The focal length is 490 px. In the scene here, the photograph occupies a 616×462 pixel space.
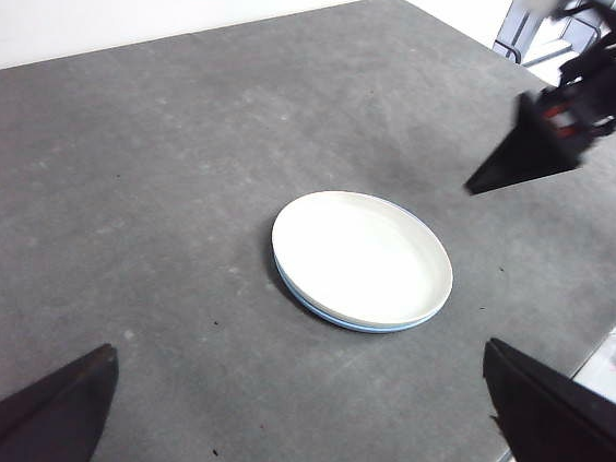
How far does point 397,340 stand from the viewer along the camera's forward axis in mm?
505

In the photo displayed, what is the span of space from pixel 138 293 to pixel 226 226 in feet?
0.426

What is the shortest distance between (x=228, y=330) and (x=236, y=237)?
0.125m

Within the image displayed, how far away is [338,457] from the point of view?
41.3cm

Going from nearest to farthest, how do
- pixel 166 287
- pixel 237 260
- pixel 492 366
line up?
pixel 492 366 → pixel 166 287 → pixel 237 260

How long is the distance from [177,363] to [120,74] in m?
0.494

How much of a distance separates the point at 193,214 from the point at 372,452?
32.1cm

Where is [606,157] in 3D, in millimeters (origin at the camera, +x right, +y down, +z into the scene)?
(487, -119, 820)

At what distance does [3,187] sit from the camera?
55.6 cm

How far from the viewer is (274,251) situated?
0.518 meters

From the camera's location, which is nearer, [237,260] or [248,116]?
[237,260]

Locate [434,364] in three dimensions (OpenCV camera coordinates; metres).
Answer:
(0.125, 0.132, 0.492)

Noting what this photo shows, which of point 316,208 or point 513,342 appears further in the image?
point 316,208

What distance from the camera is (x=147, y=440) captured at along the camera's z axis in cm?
39.6

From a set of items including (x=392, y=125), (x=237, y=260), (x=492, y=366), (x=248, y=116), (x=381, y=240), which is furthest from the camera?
(x=392, y=125)

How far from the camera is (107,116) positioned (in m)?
0.676

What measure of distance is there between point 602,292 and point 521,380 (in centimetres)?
59.2

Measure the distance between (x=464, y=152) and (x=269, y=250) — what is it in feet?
1.238

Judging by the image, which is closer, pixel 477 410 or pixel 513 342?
pixel 477 410

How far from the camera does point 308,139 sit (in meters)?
0.719

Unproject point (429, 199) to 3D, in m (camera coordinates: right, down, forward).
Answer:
(0.164, -0.043, 0.672)

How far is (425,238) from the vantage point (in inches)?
22.93

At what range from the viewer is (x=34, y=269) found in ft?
1.604
